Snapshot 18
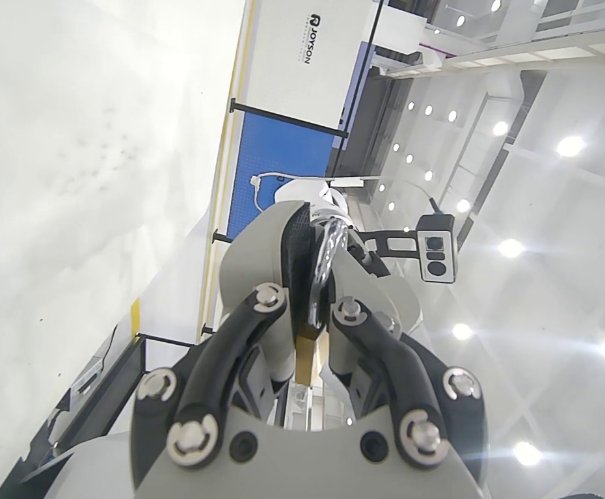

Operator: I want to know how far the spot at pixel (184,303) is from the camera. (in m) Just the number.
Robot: 3.52
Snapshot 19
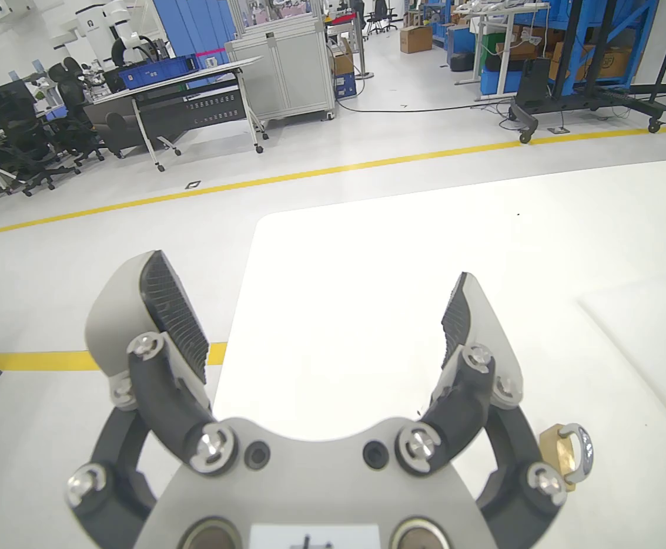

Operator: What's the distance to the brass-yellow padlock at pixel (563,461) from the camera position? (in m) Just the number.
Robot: 0.20
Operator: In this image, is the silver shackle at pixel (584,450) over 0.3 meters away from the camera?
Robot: No
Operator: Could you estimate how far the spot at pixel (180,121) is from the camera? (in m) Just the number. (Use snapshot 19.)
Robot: 2.60
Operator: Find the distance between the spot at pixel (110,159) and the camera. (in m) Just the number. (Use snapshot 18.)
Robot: 0.28
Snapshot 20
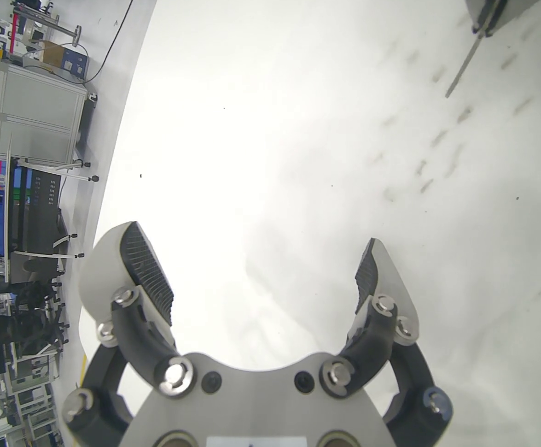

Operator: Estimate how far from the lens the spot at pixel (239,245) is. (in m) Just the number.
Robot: 0.19
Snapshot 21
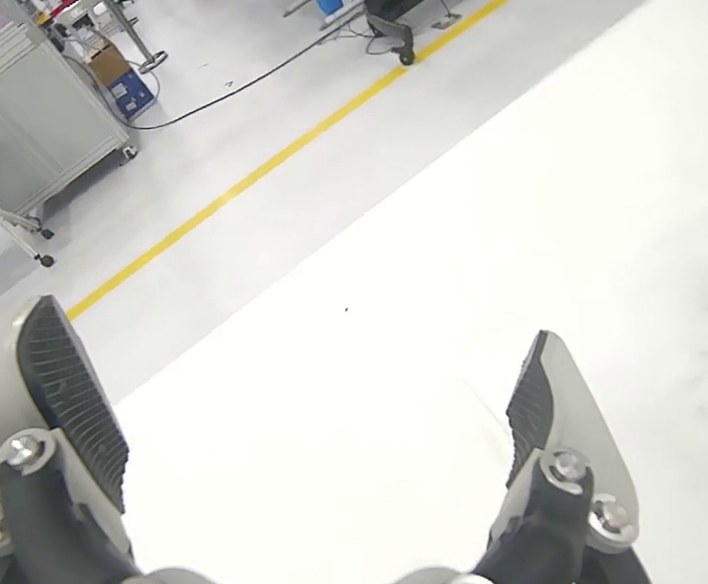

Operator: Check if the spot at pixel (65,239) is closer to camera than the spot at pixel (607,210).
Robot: No
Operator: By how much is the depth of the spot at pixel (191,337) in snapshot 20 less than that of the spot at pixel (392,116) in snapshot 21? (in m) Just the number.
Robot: 1.79
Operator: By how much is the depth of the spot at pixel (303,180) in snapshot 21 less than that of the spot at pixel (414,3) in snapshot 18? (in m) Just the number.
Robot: 7.95
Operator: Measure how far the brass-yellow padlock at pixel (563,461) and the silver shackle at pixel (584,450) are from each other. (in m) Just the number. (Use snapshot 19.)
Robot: 0.02
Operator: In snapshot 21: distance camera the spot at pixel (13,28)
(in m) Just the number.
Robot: 2.40
